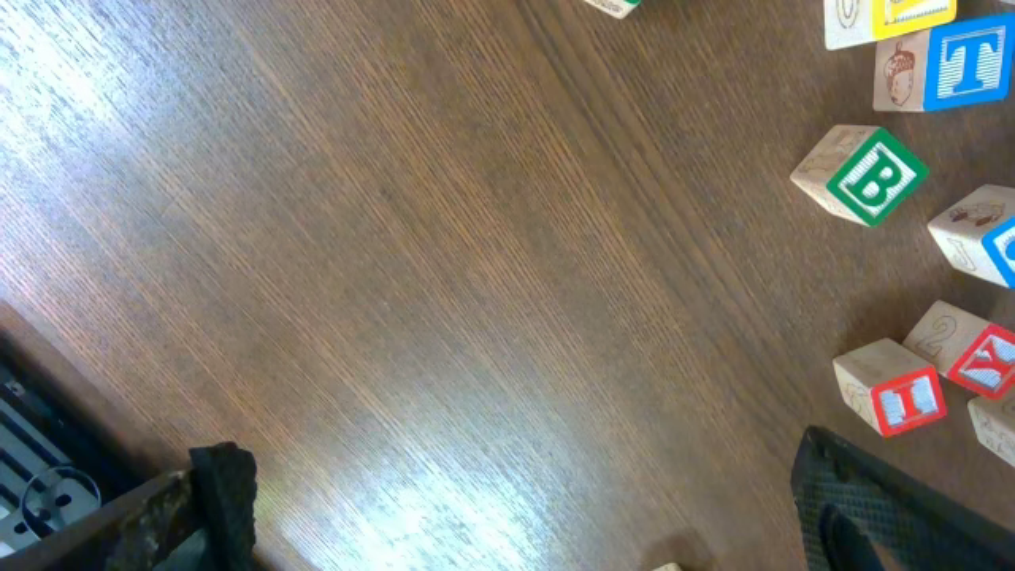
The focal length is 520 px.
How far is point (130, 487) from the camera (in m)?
0.295
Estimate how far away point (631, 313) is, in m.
0.265
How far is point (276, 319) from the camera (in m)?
0.272
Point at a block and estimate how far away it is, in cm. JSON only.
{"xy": [890, 387], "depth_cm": 23.9}
